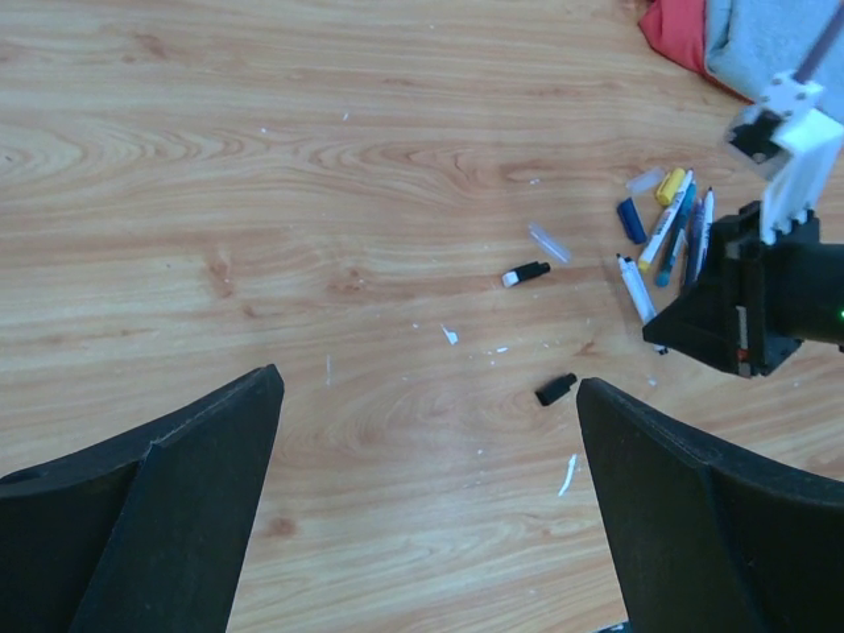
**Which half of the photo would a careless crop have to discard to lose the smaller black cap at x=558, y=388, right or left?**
right

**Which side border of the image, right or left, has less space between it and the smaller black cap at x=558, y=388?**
right

